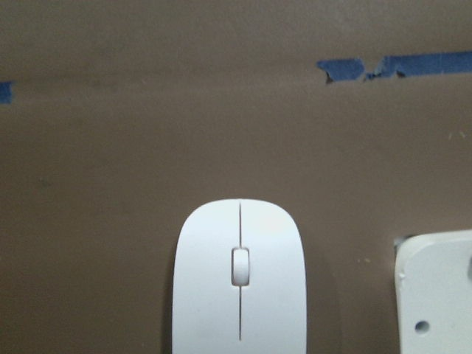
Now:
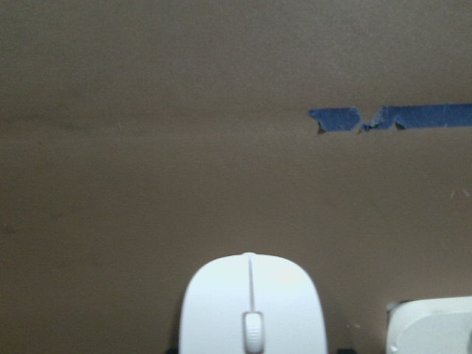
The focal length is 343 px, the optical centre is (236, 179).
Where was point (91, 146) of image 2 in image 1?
[118, 101]
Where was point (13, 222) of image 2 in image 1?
[47, 175]
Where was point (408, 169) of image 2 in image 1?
[410, 113]
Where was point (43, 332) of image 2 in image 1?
[79, 276]
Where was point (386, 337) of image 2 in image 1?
[394, 267]
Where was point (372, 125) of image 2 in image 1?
[376, 74]
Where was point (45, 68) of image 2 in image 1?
[72, 30]
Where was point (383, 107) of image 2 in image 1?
[385, 57]
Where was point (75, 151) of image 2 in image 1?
[103, 107]
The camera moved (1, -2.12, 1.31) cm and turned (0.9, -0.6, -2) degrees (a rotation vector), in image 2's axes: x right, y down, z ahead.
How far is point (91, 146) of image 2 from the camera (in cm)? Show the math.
In image 1: (118, 101)
Lens distortion: small
Corrected for the turn = (118, 101) rotated by (-0.9, 0.6, 2) degrees = (125, 103)
Parallax in y = 103 - 146 = -43 px
Pixels from centre = 103 - 179 = -76 px
Depth = (focal length * move down - pixels from centre * move ahead) / parallax = (343 * (-2.12) - (-76) * 1.31) / (-43) = (-727.16 - (-99.56)) / (-43) = -627.6 / (-43) = 14.6 cm
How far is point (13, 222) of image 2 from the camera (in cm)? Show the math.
In image 1: (47, 175)
Lens distortion: small
Corrected for the turn = (47, 175) rotated by (-0.9, 0.6, 2) degrees = (52, 174)
Parallax in y = 174 - 222 = -48 px
Pixels from centre = 174 - 179 = -5 px
Depth = (focal length * move down - pixels from centre * move ahead) / parallax = (343 * (-2.12) - (-5) * 1.31) / (-48) = (-727.16 - (-6.55)) / (-48) = -720.61 / (-48) = 15.0 cm
